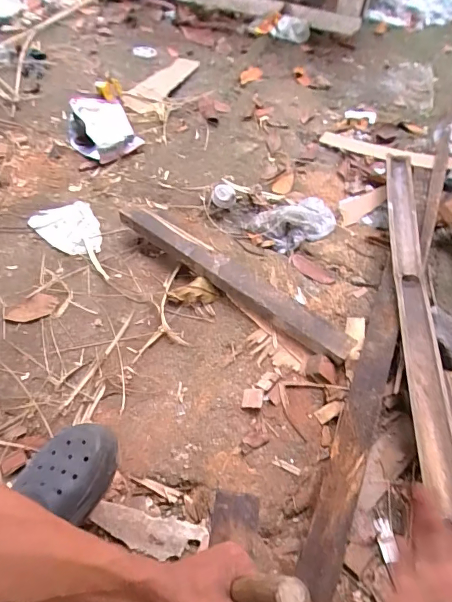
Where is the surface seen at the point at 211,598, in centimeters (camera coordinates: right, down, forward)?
(-1.4, 27.8, 38.1)

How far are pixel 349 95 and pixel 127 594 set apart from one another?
6.008ft

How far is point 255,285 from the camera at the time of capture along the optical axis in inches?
35.96

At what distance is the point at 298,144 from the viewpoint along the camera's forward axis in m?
1.422

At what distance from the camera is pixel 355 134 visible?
4.767 feet

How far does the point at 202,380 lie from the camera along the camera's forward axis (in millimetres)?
833

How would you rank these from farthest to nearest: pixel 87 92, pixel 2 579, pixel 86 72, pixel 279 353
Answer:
pixel 86 72, pixel 87 92, pixel 279 353, pixel 2 579

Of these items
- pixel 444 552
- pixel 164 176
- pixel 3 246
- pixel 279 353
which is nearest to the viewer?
pixel 444 552

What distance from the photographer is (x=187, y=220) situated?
3.715 ft

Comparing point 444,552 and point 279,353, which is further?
point 279,353

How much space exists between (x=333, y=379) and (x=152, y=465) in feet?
1.287

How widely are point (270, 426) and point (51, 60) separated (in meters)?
1.736

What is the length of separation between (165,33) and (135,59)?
0.459m

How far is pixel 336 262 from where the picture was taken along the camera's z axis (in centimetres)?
108.0

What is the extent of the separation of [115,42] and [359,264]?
1774 mm

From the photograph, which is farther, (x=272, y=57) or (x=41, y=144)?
(x=272, y=57)

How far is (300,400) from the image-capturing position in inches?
31.95

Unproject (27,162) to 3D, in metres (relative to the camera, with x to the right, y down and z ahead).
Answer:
(-0.602, -0.420, 1.243)

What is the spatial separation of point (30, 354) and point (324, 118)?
4.266ft

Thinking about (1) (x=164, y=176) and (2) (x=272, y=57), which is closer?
(1) (x=164, y=176)

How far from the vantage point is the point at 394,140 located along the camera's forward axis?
4.602 feet

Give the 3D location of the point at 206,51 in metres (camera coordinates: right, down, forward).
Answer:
(-0.095, -1.224, 2.007)

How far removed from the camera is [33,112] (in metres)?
1.436
